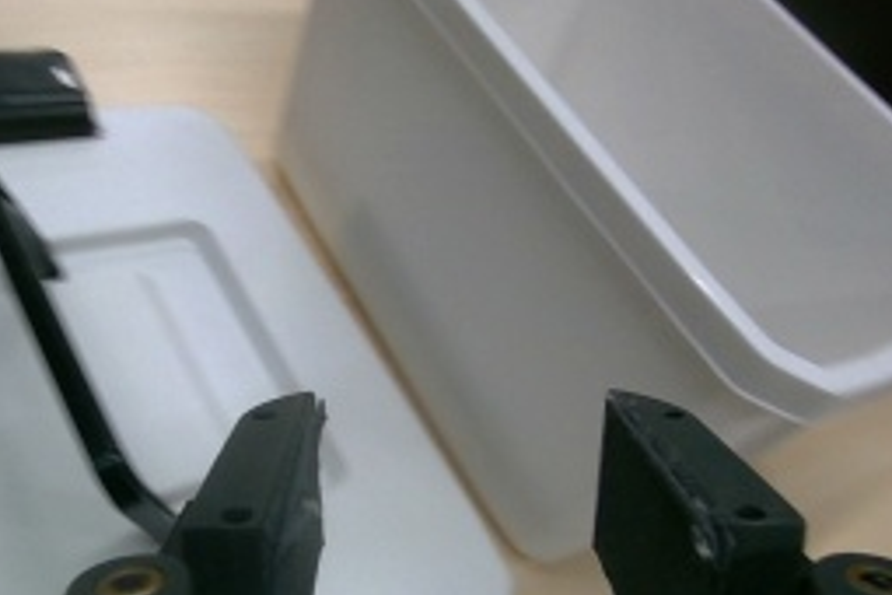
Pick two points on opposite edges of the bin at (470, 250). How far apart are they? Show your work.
Real span: about 21.3 cm
Opposite edges: (369, 310), (844, 63)
Span in pixels = sqrt((844 - 369)^2 + (310 - 63)^2) = 535 px
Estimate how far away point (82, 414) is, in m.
0.165
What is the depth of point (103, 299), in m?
0.236
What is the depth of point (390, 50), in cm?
24.4
